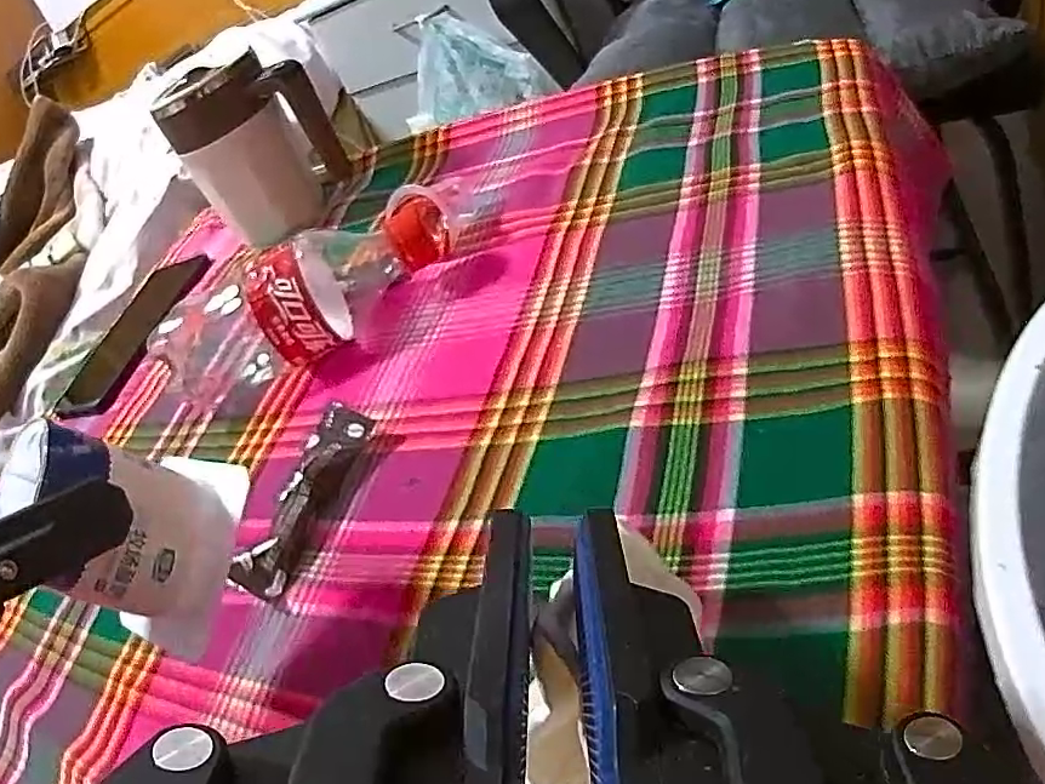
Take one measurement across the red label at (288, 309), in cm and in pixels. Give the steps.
Real size ≈ 6.0 cm
Edge pixels: (258, 253), (315, 360)
Apparent size = √((315 − 258)² + (360 − 253)²) = 121 px
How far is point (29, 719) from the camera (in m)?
0.255
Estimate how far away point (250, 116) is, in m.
0.458
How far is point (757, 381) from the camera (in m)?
0.245
